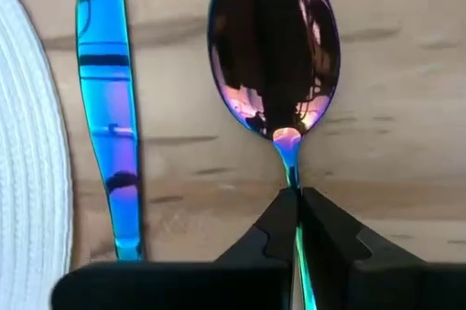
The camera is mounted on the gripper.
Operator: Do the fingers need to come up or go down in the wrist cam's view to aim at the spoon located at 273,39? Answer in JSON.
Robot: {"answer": "up"}
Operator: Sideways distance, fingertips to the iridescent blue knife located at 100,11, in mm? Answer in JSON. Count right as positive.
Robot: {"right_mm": -69}
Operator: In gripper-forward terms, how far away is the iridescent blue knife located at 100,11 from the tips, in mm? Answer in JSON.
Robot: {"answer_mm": 18}
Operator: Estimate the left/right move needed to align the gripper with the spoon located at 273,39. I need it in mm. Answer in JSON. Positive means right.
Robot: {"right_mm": -9}
